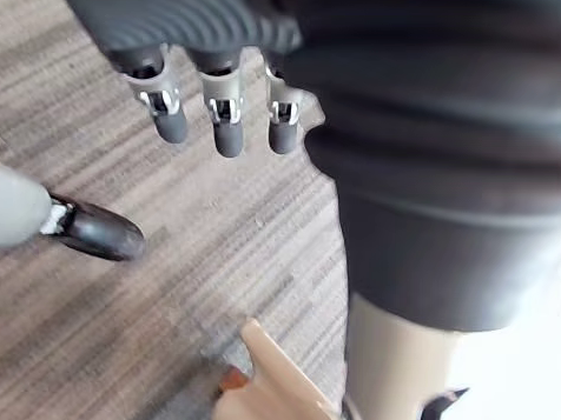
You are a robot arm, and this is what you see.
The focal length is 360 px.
depth at the spot at pixel (236, 31): 6.6 cm
range to the spot at pixel (123, 245): 50.0 cm
line length the spot at pixel (236, 31) to the spot at pixel (329, 371): 71.1 cm
camera range to the spot at pixel (197, 61): 11.4 cm
range to the spot at pixel (158, 274): 54.4 cm
the spot at pixel (113, 92) z-depth: 52.3 cm
